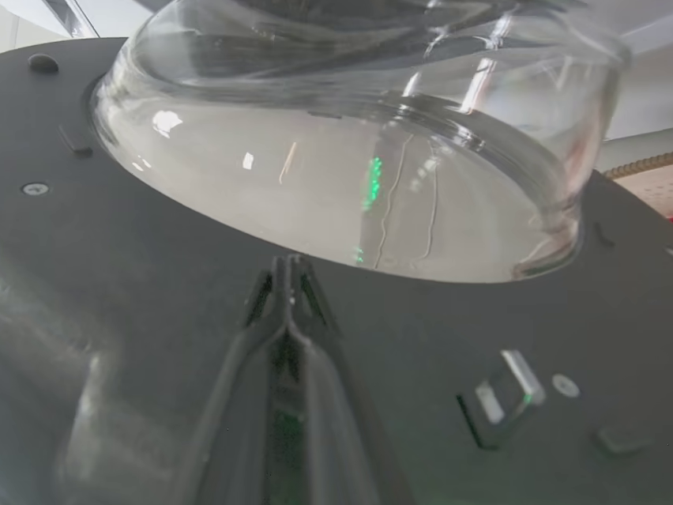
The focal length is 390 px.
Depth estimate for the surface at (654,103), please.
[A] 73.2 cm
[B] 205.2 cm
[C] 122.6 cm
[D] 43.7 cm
D

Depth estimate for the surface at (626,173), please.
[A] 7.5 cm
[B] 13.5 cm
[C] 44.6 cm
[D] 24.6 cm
C

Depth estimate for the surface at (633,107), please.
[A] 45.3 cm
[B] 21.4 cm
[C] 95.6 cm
A

